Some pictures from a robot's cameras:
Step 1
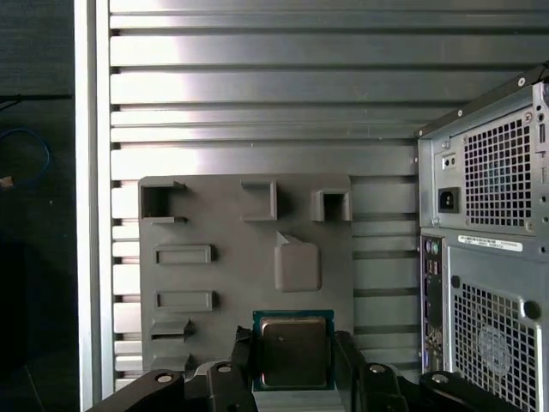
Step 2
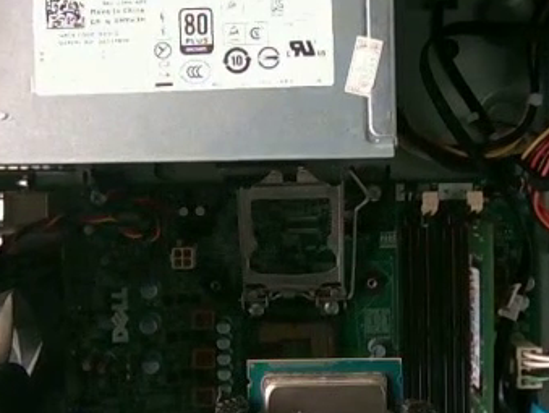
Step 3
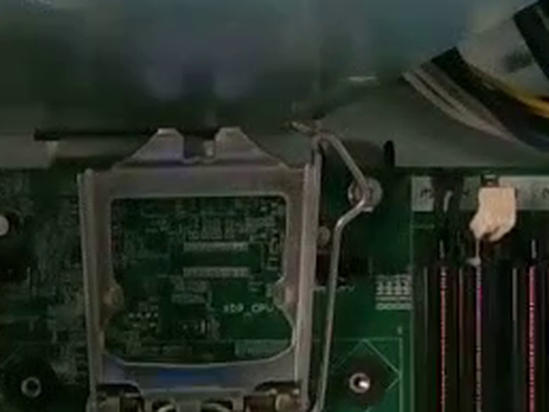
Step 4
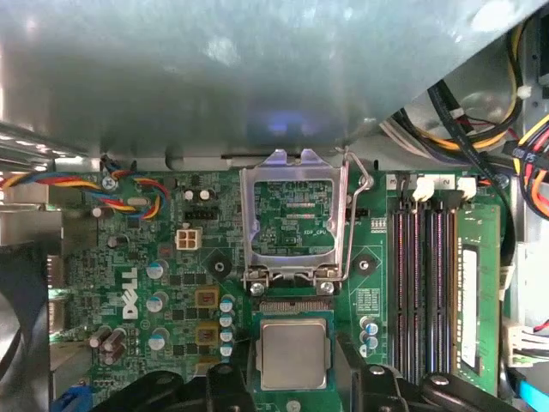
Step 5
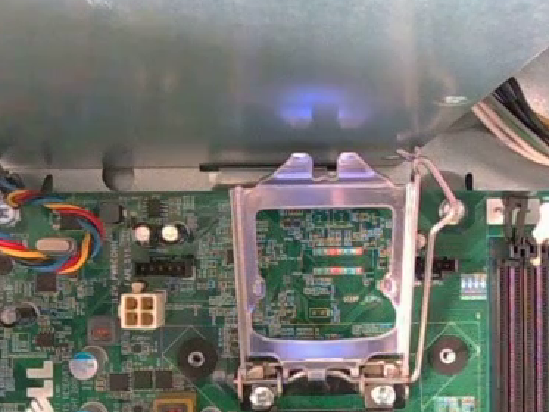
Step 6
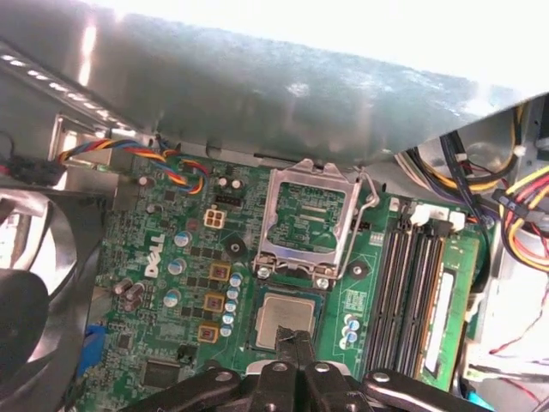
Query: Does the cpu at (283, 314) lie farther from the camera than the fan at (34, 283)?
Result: Yes.
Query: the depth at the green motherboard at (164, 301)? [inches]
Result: It's 7.6in away.
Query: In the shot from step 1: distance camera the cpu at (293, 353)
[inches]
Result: Approximately 5.9in.
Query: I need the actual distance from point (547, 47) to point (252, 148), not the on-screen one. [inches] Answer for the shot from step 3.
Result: 2.8in
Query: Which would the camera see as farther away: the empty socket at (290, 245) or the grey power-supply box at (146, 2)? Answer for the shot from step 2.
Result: My answer is the empty socket.
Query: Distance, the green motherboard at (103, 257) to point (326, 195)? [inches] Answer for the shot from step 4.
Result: Approximately 4.7in.
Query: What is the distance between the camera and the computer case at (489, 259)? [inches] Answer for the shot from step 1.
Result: About 9.5in from the camera.
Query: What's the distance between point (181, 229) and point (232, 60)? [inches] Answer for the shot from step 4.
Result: I get 4.5in.
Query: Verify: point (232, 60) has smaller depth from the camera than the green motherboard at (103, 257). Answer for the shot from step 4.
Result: Yes.
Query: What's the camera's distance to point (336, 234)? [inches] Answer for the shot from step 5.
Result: 6.9in.
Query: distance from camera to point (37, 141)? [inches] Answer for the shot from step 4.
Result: I'd say 5.4in.
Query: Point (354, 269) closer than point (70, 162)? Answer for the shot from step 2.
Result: No.
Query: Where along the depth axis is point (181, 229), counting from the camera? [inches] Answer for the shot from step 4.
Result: Maybe 6.5in.
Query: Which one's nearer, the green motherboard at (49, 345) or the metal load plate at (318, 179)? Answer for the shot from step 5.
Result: The metal load plate, I think.
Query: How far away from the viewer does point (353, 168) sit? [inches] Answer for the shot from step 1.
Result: I'd estimate 14.1in.
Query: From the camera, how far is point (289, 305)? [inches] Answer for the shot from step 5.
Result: Estimated at 6.8in.
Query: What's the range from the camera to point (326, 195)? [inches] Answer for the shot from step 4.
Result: Roughly 7.0in from the viewpoint.
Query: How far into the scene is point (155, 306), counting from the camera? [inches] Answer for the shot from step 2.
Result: Maybe 12.3in.
